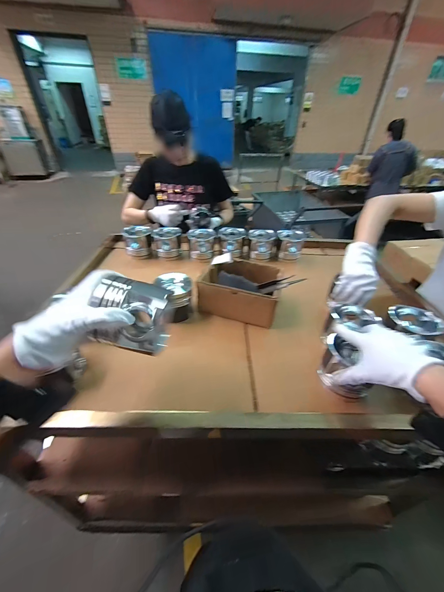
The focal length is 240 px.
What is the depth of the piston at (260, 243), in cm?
87.1
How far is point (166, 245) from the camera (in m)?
0.811
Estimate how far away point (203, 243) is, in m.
0.806
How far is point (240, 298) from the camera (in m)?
0.588
